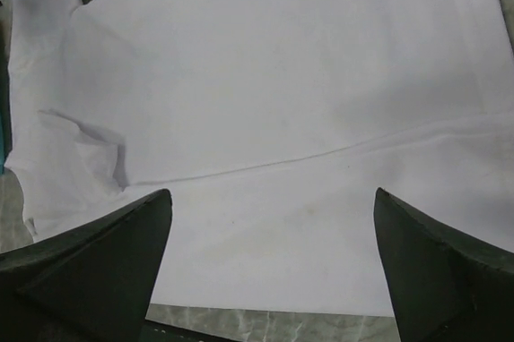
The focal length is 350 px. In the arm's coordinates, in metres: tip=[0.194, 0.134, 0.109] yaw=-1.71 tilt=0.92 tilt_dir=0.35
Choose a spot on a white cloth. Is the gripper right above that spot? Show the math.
White cloth: pixel (267, 81)
Spot straight below the gripper: (357, 171)
Offset right in the picture ≈ -0.072 m
Offset up in the picture ≈ 0.064 m
Picture right, in the arm's axes = (cos(yaw), sin(yaw)) = (cos(-1.71), sin(-1.71)) = (-0.139, -0.990)
Picture up, in the arm's axes = (-sin(yaw), cos(yaw)) = (0.990, -0.139)
Move = offset right × picture right + offset up × picture up = -0.072 × (-0.139, -0.990) + 0.064 × (0.990, -0.139) = (0.073, 0.062) m
New position = tip + move = (0.194, 0.134) + (0.073, 0.062) = (0.267, 0.196) m
Distance to move = √(0.073² + 0.062²) = 0.096 m
Lined up (within 0.02 m)? 0.096 ≥ 0.02, so no
